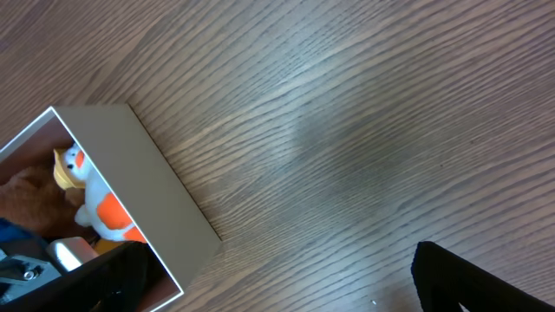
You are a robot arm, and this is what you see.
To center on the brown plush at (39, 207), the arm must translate left.
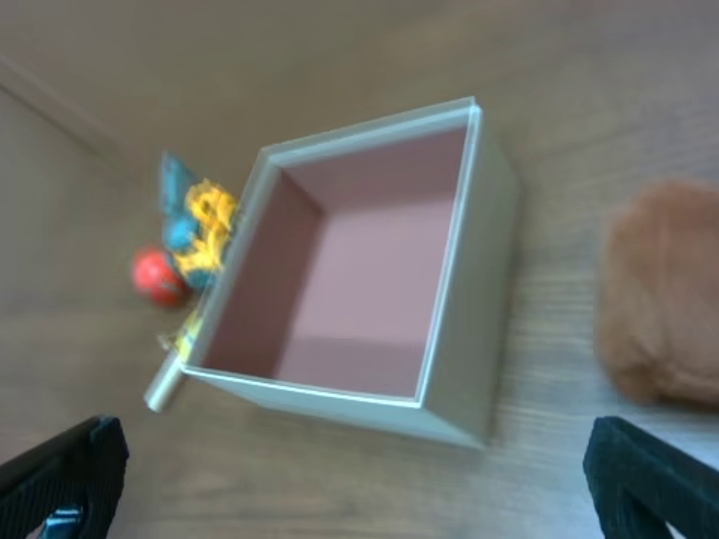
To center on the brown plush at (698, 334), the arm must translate right.
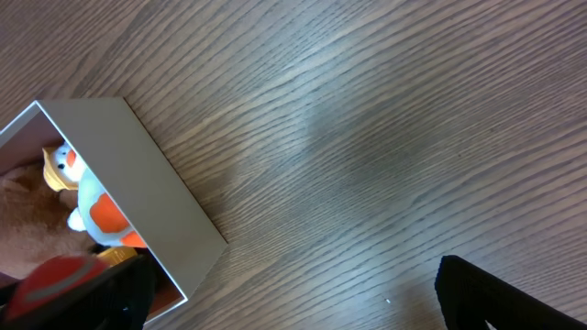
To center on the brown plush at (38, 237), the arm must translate left.
